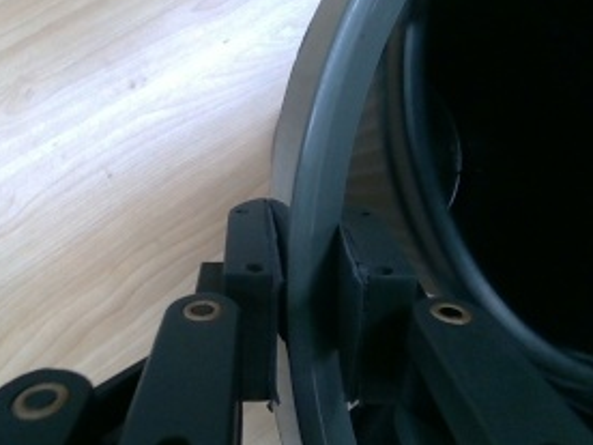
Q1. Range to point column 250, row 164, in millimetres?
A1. 420 millimetres

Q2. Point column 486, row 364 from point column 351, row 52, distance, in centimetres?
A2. 5.9 centimetres

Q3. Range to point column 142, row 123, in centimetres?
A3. 39.1 centimetres

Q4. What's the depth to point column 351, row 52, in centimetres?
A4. 8.9 centimetres

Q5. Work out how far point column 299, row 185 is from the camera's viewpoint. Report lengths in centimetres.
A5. 9.1 centimetres

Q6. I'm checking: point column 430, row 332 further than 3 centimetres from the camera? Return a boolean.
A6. True

